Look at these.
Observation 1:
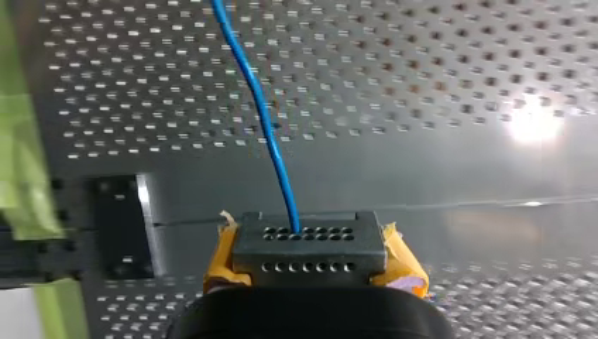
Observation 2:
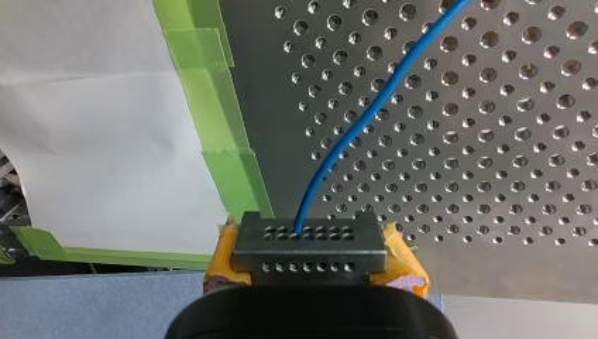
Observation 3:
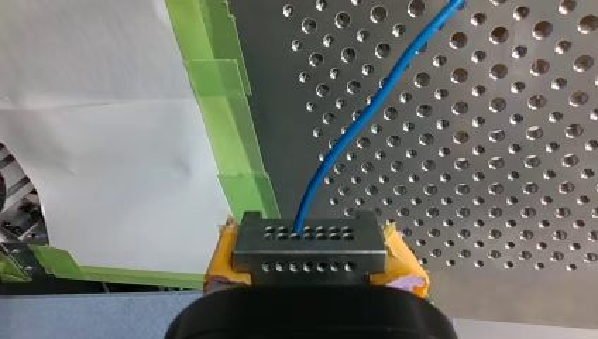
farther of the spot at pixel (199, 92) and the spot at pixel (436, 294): spot at pixel (436, 294)
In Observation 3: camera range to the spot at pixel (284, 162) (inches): 12.5
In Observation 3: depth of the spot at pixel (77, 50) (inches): 12.6
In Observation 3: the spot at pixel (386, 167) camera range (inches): 11.6
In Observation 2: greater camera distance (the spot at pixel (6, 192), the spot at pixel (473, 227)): spot at pixel (6, 192)
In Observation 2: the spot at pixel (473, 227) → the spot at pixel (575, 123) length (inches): 4.0
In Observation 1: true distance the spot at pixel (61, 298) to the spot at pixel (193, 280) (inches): 5.5
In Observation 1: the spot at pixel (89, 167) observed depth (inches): 15.5
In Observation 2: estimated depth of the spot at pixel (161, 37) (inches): 11.0
